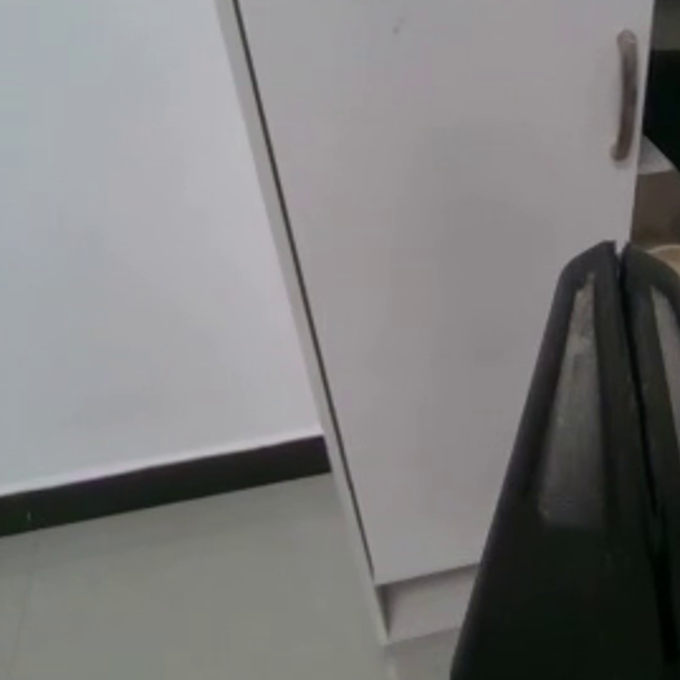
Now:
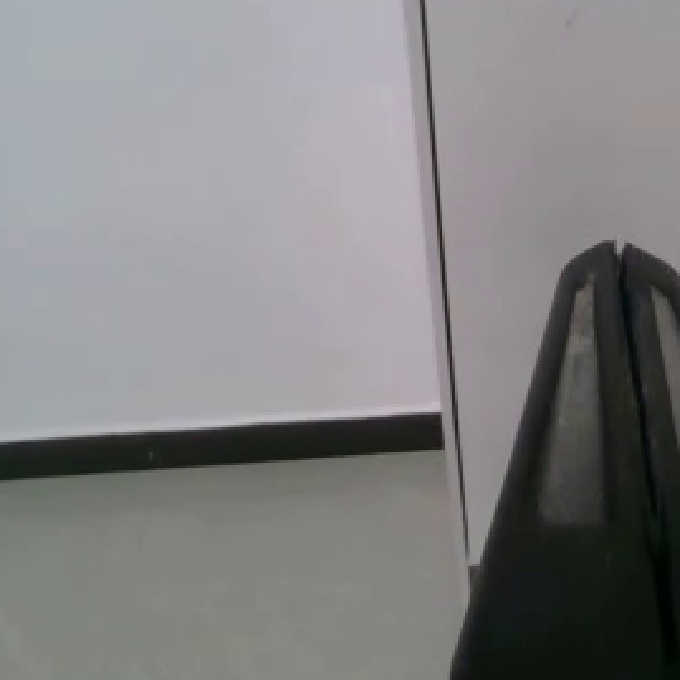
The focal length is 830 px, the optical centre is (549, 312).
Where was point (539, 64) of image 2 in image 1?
[371, 72]
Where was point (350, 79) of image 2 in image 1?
[194, 102]
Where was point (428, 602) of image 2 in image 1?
[341, 629]
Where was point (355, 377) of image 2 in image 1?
[240, 409]
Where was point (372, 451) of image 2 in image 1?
[269, 482]
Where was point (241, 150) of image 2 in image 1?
[85, 185]
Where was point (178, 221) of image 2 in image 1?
[24, 266]
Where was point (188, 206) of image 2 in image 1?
[33, 249]
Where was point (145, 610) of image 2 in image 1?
out of view
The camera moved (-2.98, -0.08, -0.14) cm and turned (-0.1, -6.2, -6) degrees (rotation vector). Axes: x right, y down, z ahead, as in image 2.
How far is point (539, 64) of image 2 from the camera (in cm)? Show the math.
In image 1: (371, 72)
Lens distortion: small
Without the rotation = (371, 72) rotated by (0.1, 6.2, 6) degrees = (488, 62)
Parallax in x = 488 - 539 = -51 px
Pixels from centre = 488 - 549 = -61 px
Depth = (focal length * move right - pixels from centre * move ahead) / parallax = (830 * (-2.98) - (-61) * (-0.14)) / (-51) = (-2473.4 - 8.54) / (-51) = -2481.94 / (-51) = 48.7 cm
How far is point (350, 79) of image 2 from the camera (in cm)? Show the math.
In image 1: (194, 102)
Lens distortion: small
Without the rotation = (194, 102) rotated by (0.1, 6.2, 6) degrees = (318, 78)
Parallax in x = 318 - 350 = -32 px
Pixels from centre = 318 - 549 = -231 px
Depth = (focal length * move right - pixels from centre * move ahead) / parallax = (830 * (-2.98) - (-231) * (-0.14)) / (-32) = (-2473.4 - 32.34) / (-32) = -2505.74 / (-32) = 78.3 cm
